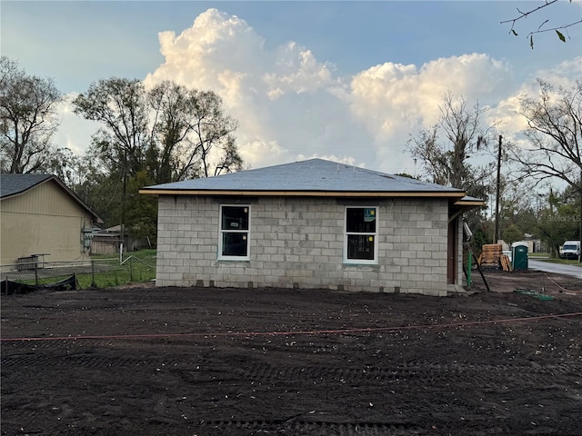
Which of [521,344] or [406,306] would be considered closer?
[521,344]

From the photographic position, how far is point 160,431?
143 inches

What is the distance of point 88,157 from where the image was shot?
1692 inches

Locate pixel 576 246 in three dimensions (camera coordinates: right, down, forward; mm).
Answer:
(26667, 2671, 41125)

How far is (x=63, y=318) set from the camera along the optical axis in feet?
26.6

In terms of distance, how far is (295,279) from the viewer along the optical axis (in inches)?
451

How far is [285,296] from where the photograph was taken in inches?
410

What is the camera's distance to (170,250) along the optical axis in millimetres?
11875

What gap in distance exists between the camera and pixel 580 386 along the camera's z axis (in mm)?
4996

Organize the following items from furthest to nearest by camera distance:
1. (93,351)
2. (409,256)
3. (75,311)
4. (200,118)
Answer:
(200,118) → (409,256) → (75,311) → (93,351)

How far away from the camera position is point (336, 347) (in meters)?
6.32

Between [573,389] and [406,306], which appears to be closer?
[573,389]

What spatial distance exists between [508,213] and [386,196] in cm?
5015

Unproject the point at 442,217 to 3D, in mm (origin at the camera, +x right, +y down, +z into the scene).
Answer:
(3744, -11, 10906)

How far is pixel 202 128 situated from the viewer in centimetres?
4406

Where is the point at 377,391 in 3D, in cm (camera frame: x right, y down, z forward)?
(91, 182, 464)

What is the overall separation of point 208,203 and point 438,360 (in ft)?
24.9

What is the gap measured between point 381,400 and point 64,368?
145 inches

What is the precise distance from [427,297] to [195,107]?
3742cm

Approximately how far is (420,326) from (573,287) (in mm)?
11050

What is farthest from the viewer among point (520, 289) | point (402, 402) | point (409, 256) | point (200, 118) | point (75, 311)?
point (200, 118)

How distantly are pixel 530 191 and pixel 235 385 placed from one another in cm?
3872

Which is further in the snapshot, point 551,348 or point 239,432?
point 551,348
